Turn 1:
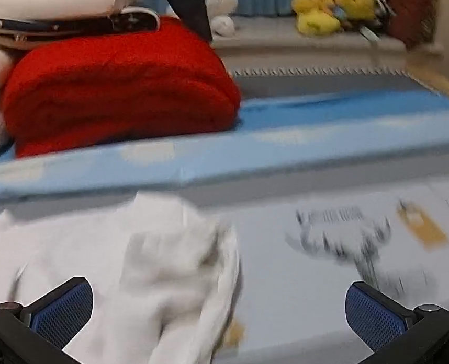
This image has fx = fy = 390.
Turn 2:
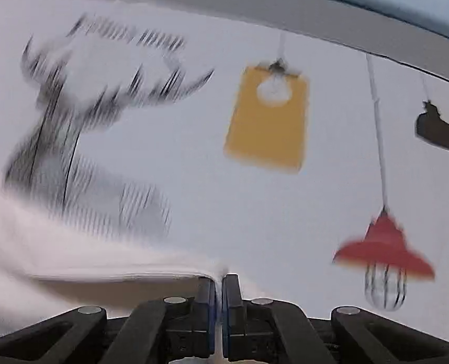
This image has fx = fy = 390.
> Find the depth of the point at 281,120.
Approx. 0.316 meters
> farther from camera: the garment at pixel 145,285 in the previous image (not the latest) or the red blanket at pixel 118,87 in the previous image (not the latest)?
The red blanket
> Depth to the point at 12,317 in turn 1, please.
Approx. 0.080 meters
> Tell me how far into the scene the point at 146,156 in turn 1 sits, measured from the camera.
Approx. 0.823 meters
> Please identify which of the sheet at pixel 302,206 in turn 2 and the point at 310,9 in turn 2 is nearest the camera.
The sheet at pixel 302,206 in turn 2
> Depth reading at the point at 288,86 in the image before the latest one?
Approx. 1.250 meters
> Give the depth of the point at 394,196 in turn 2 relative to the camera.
Approx. 0.285 meters
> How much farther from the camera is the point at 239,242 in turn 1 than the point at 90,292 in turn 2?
0.389 meters
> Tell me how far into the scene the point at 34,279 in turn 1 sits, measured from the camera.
Approx. 0.520 meters
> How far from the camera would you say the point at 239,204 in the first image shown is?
Approx. 0.696 meters
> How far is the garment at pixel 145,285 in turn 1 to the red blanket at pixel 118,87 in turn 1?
Approx. 0.521 meters
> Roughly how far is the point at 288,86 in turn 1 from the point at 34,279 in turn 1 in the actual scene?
Approx. 0.993 meters
